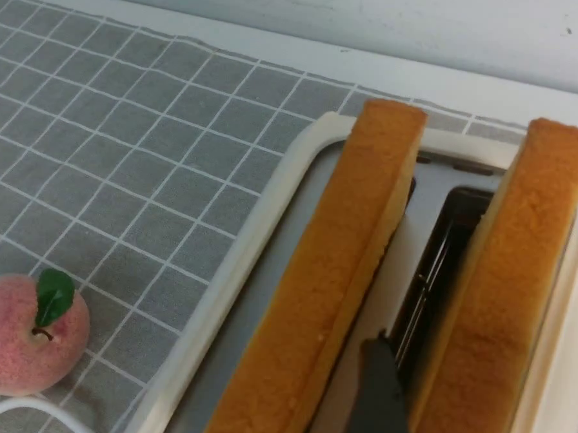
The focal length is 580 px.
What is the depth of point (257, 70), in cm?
52.1
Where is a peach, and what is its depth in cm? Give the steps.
Location: (14, 360)
Edge pixels: (1, 394), (35, 286)
Size in the image = √((35 - 1)² + (394 - 286)²) = 113 px
Actual size ≈ 6.7 cm
Distance = focal length × actual size / size in the image = 580 × 6.7 / 113 = 34.4 cm
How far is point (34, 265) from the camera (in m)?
0.46
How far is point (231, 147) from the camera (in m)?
0.48
